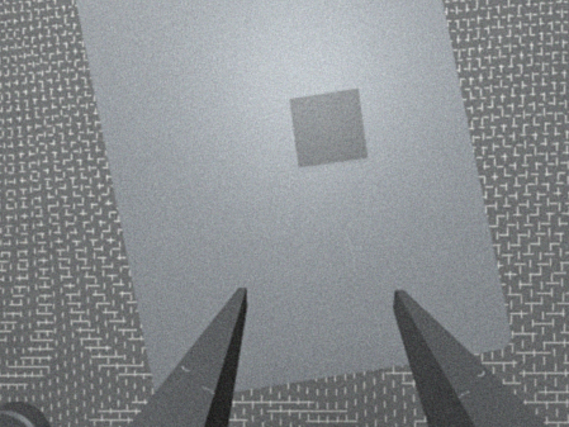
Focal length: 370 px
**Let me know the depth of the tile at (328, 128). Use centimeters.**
40.9

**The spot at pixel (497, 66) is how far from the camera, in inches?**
15.4

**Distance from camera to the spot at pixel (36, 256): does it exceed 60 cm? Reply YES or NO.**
NO

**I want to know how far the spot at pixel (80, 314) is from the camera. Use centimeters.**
45.6

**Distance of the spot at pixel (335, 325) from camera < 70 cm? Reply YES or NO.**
YES

